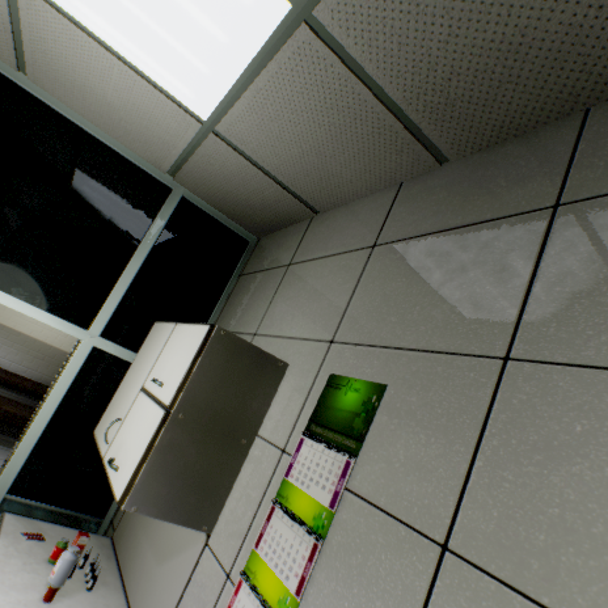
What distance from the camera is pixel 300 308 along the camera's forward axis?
2186mm

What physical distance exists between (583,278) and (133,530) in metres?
2.61

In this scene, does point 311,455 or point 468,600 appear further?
point 311,455

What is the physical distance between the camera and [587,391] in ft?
2.92

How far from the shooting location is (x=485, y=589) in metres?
0.85

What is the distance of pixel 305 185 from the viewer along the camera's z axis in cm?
241

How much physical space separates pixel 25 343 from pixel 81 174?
5.56 metres

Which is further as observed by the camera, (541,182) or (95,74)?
(95,74)

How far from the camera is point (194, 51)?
6.02ft

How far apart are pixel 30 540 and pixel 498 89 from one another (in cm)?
297

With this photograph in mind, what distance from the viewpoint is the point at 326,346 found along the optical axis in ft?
5.90

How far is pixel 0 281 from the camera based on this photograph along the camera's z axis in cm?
260

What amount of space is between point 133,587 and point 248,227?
7.95ft

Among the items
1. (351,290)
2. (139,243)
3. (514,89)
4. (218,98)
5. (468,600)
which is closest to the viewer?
(468,600)

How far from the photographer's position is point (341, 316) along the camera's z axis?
72.1 inches

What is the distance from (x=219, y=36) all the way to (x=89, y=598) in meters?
2.54

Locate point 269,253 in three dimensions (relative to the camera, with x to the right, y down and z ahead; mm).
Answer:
(-249, -359, 3039)

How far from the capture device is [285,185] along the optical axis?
2.54 meters

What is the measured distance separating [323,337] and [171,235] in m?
1.78

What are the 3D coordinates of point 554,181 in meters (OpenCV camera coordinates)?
(0.75, -0.37, 1.27)

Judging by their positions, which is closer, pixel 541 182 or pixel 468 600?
pixel 468 600

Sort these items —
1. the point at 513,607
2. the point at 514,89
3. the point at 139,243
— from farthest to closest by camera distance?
the point at 139,243
the point at 514,89
the point at 513,607

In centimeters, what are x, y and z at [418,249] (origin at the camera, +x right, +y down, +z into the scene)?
(45, -21, 164)
